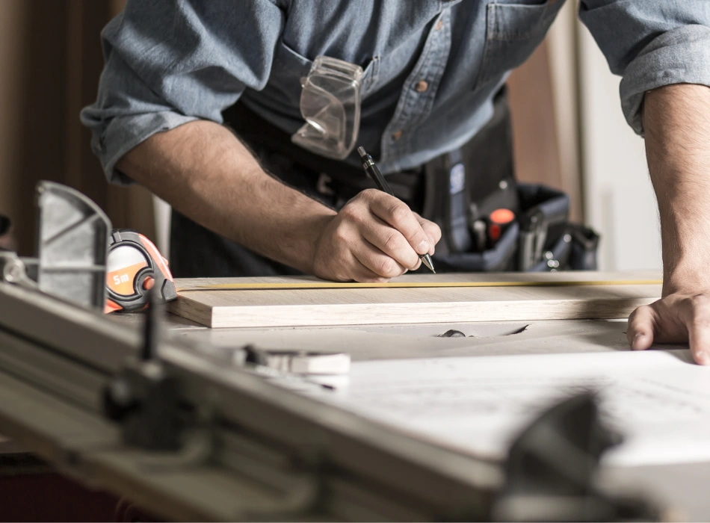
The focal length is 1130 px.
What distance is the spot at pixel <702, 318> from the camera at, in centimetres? 90.5 centimetres
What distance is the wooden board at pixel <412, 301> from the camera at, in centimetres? 99.3 centimetres
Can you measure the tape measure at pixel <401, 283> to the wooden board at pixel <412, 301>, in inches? 4.5 inches
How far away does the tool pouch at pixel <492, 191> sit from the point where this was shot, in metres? 1.540 metres
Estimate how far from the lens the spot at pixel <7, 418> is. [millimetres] 698 millimetres
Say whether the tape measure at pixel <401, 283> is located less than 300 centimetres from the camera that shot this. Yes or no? yes
